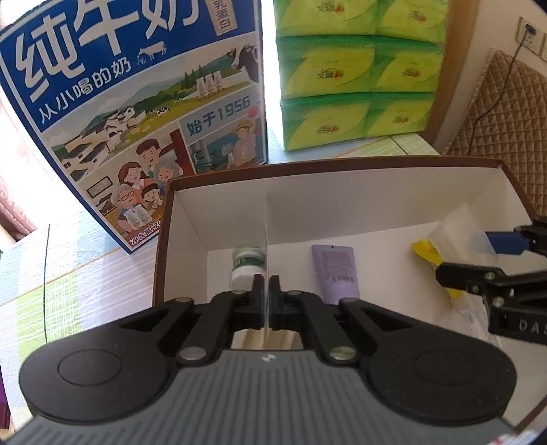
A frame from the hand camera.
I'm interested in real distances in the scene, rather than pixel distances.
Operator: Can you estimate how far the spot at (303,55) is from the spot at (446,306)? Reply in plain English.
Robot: The distance of the spot at (446,306) from the spot at (303,55) is about 0.329 meters.
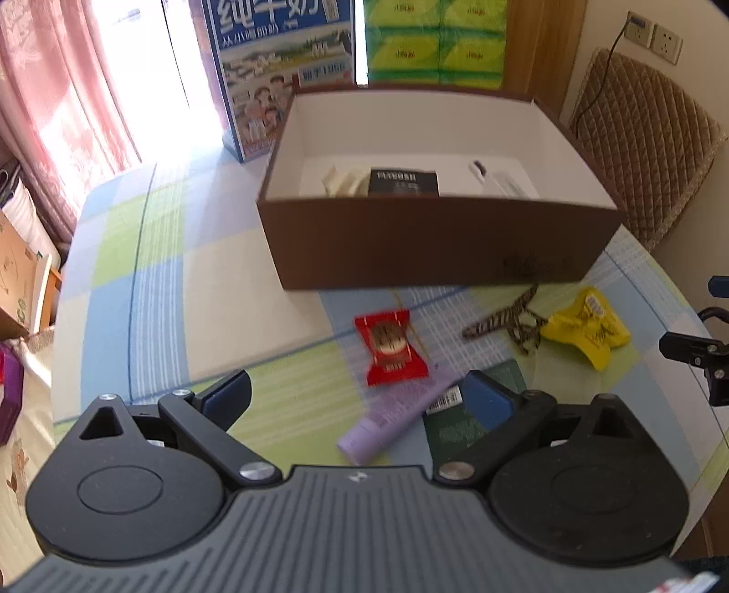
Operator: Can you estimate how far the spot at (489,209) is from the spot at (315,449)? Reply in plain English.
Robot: The distance of the spot at (315,449) from the spot at (489,209) is about 0.240 meters.
